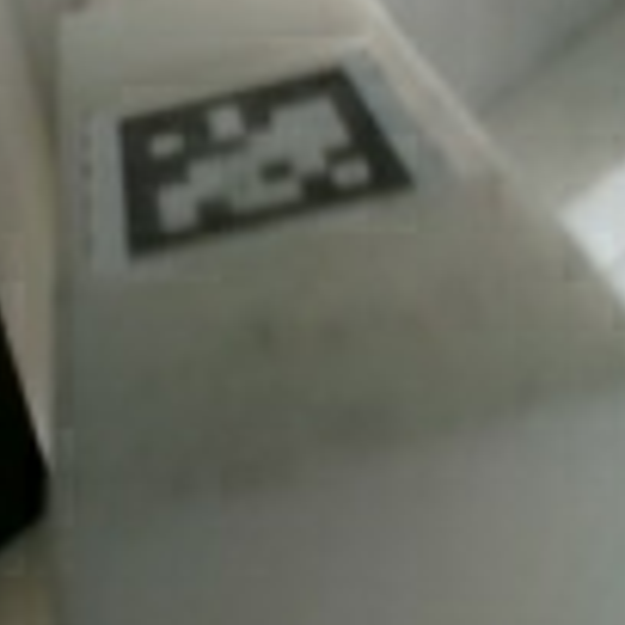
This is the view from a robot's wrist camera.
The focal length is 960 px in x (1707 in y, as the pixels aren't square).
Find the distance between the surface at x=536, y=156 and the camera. 0.131m
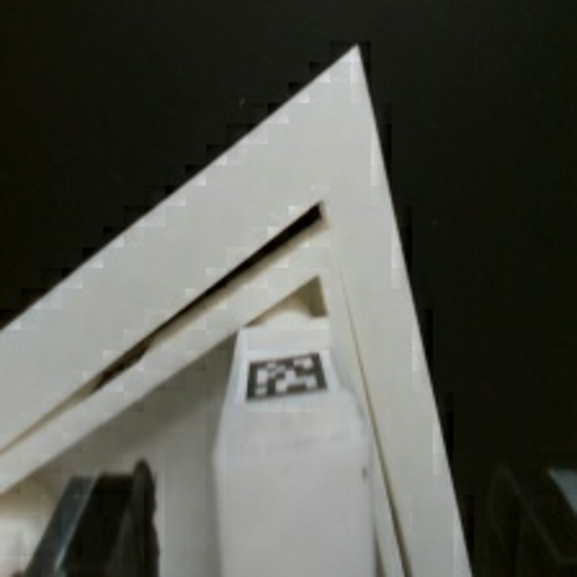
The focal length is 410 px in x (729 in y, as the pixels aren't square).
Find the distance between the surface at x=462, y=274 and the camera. 0.165m
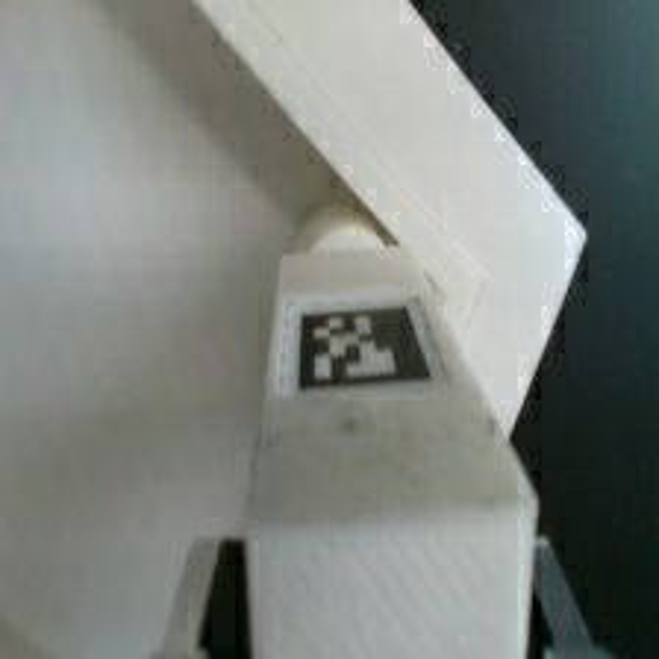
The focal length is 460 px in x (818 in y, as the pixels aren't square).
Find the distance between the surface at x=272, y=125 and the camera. 0.135m
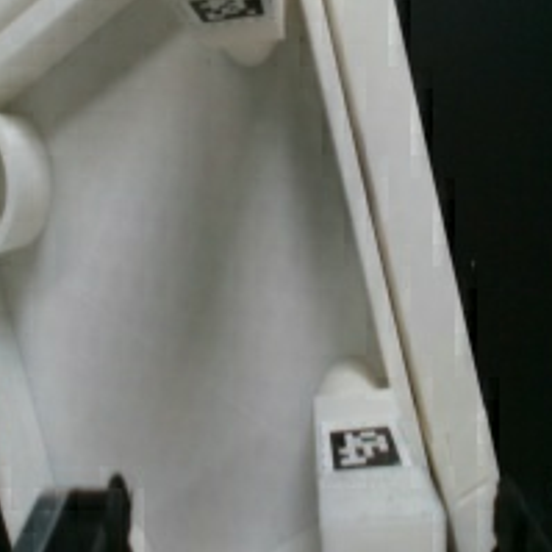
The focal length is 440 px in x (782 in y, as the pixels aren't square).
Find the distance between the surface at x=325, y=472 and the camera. 0.130m
